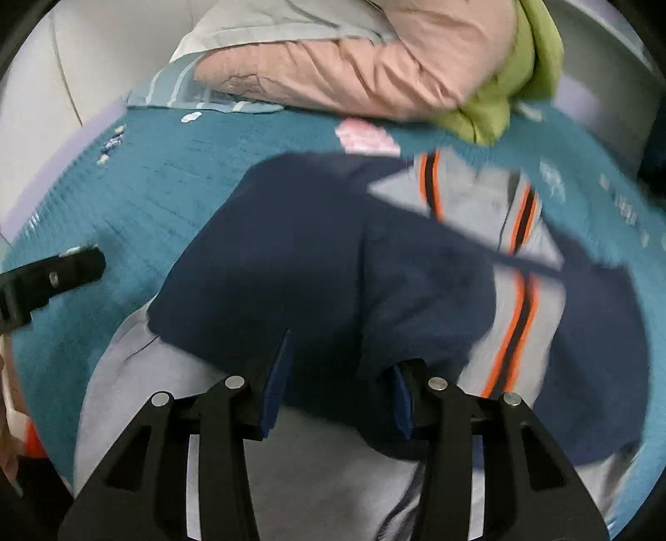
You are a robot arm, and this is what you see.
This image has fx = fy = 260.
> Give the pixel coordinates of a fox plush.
Not in frame
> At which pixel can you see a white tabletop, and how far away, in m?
Not in view
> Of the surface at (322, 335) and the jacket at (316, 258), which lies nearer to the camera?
The surface at (322, 335)
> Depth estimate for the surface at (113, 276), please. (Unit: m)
0.153 meters
